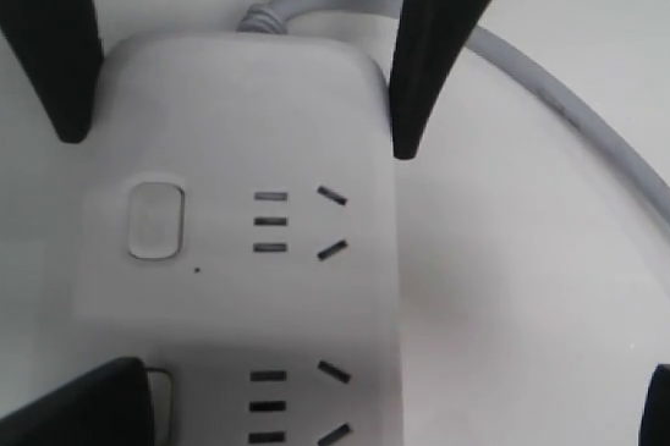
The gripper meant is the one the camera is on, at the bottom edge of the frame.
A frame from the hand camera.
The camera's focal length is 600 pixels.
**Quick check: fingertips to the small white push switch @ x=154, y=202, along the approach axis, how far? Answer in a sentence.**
That'd be 37 mm.

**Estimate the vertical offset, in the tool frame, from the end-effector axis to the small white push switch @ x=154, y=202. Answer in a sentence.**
I'd say 39 mm up.

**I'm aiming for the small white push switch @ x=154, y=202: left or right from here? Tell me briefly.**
Looks like left.

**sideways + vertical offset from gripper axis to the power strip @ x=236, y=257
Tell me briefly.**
37 mm to the left and 27 mm up.

